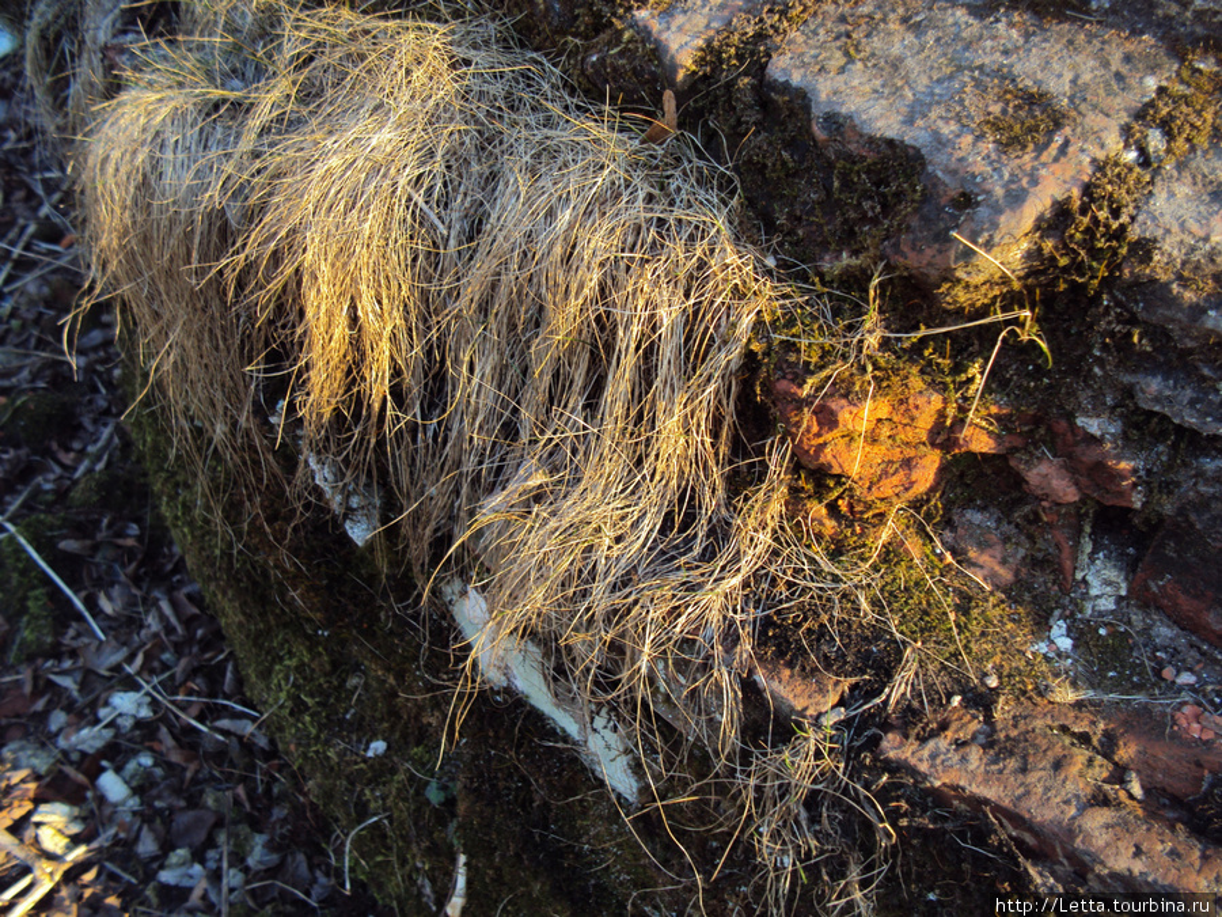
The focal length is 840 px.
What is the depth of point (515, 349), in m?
0.436
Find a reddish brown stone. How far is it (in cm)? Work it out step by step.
Pixel: (881, 438)
Endpoints: (784, 424), (1017, 446)
Apparent size = √((1017 − 784)² + (446 − 424)²) = 234 px
True size ≈ 10.8 cm
Depth = focal length × true size / apparent size = 840 × 10.8 / 234 = 38.8 cm
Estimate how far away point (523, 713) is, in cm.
47.1
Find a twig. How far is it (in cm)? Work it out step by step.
Pixel: (171, 707)
Endpoints: (124, 667), (224, 741)
Apparent size = √((224 − 124)² + (741 − 667)²) = 124 px
True size ≈ 8.9 cm
Depth = focal length × true size / apparent size = 840 × 8.9 / 124 = 60.3 cm
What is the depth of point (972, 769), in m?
0.355
